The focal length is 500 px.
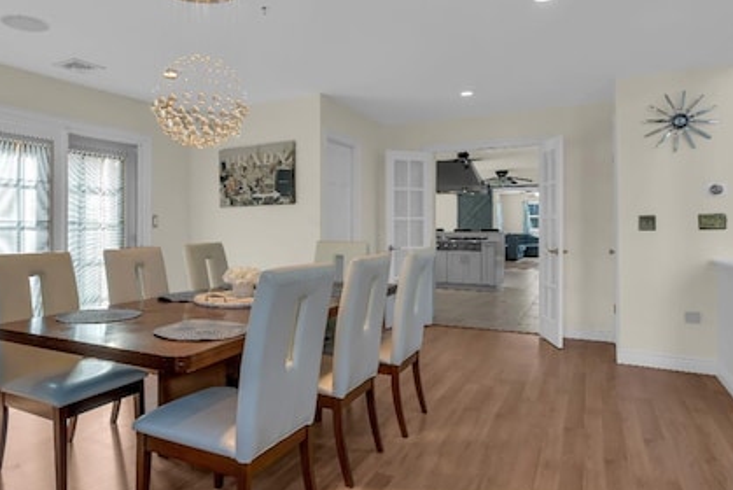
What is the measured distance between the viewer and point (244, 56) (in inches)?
140

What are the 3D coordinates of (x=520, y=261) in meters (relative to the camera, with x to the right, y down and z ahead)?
(4.18, 0.44, 14.89)

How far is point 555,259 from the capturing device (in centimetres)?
521

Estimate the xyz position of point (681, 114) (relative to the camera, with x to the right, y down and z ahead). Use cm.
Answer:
(247, -105, 441)

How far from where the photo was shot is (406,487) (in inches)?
92.3

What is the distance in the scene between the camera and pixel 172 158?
5000 millimetres

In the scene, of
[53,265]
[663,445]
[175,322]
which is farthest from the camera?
[663,445]

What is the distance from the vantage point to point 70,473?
2245mm

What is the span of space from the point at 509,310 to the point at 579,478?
4.81 m

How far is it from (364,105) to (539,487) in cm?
392

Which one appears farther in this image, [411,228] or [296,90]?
[411,228]

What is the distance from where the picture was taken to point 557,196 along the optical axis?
5110 mm

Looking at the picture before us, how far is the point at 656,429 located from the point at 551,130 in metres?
3.35

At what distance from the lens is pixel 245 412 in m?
1.63

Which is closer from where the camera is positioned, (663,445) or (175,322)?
(175,322)

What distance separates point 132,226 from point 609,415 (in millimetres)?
4147

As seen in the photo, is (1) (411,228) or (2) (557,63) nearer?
(2) (557,63)

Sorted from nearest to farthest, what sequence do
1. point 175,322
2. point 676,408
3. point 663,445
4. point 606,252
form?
1. point 175,322
2. point 663,445
3. point 676,408
4. point 606,252

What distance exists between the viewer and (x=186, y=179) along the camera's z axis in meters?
5.20

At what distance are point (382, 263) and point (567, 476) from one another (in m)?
1.30

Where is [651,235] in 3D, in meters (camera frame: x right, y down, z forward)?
(2.30, -0.09, 4.54)

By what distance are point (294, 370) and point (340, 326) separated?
47 cm

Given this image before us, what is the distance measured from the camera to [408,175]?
20.2ft
